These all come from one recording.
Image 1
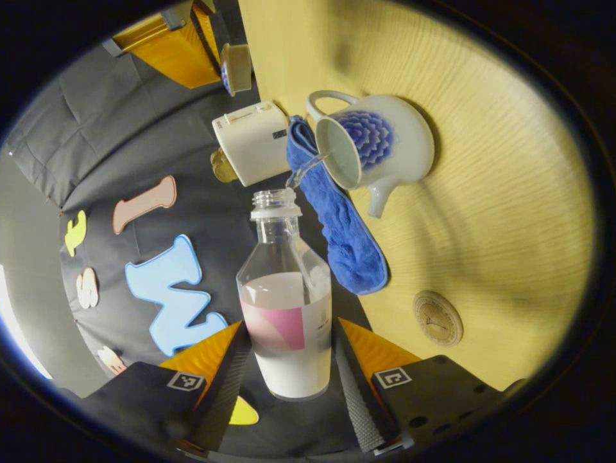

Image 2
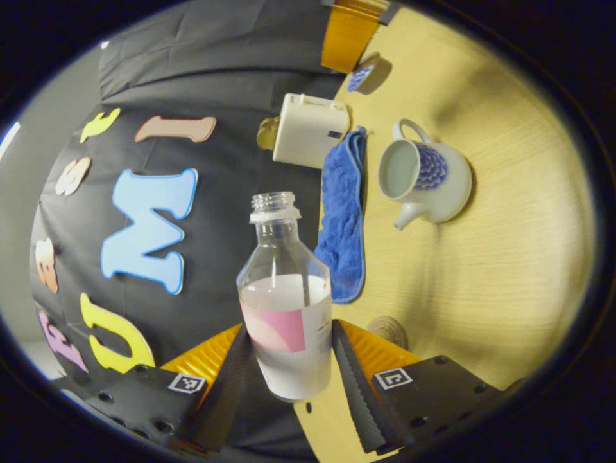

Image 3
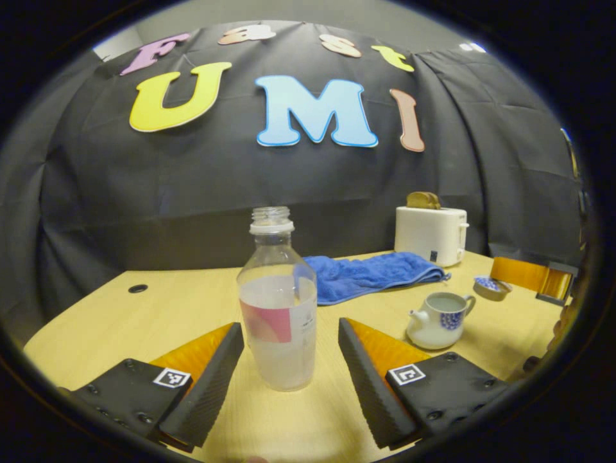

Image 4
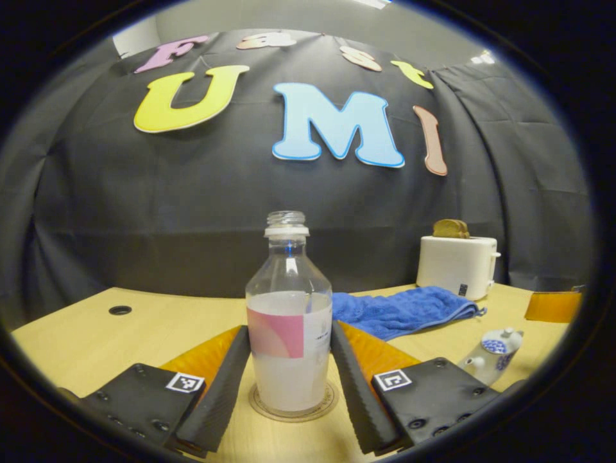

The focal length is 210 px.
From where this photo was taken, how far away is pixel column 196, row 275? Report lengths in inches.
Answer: 16.8
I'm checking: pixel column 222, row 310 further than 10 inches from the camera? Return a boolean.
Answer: True
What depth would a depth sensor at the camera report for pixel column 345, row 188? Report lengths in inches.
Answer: 19.9
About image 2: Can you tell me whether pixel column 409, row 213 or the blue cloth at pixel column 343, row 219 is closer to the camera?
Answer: pixel column 409, row 213
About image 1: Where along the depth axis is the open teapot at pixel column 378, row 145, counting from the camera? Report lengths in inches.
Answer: 4.7
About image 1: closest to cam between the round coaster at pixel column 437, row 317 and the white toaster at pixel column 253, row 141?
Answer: round coaster
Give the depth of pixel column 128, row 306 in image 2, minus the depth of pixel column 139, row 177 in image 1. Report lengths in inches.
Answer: -7.5
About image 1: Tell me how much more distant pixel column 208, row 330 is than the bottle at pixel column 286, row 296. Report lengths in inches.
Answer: 14.7
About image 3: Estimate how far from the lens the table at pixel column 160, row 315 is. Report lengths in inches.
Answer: 11.2
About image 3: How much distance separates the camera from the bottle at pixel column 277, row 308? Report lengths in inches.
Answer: 5.0
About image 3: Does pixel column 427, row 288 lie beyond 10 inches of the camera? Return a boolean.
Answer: True
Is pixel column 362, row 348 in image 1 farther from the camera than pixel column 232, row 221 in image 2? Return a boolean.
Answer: False
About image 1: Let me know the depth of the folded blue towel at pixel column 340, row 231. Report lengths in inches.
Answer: 14.9
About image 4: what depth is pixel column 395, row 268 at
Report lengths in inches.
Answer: 21.7
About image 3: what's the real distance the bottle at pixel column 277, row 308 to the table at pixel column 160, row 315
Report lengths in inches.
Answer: 12.7
